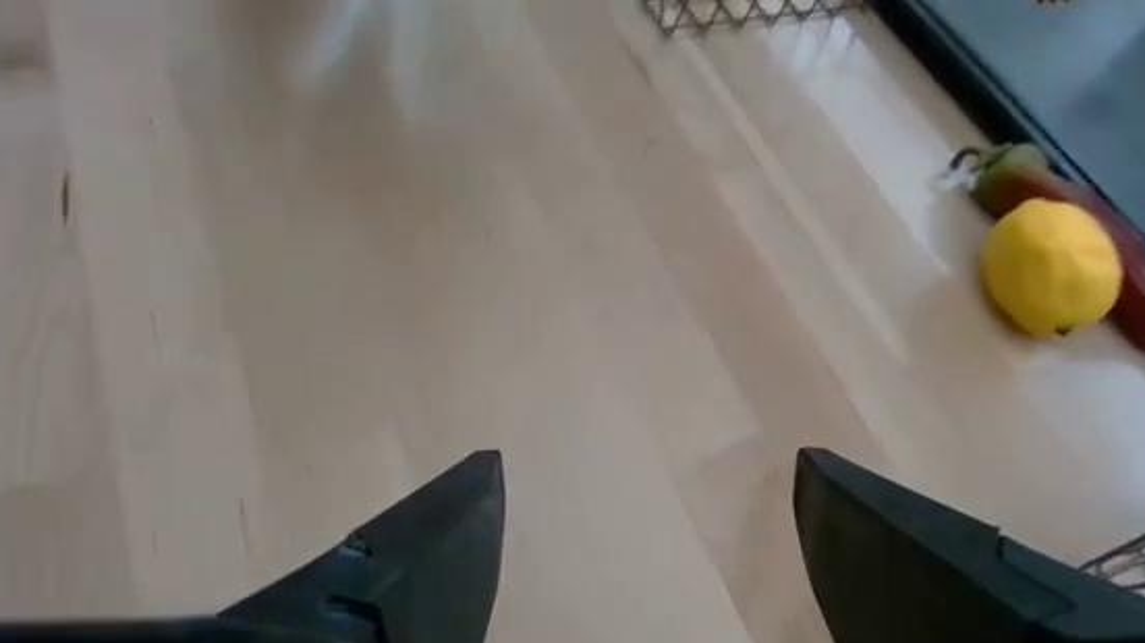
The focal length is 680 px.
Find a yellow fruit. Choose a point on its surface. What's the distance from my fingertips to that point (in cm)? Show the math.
Where the fingertips would meet: at (645, 487), depth ≈ 10.9 cm
Yellow fruit: at (1048, 256), depth ≈ 30.5 cm
Ahead = object depth - fingertip depth = 30.5 - 10.9 = 19.6 cm
Right of the fingertips ≈ 20.3 cm
Down from the fingertips ≈ -7.1 cm
Total distance = √(ahead² + right² + down²) = √(19.6² + 20.3² + (-7.1)²) = 29.1 cm
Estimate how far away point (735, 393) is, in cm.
28.7
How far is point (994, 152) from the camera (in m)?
0.36
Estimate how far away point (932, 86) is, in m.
0.42
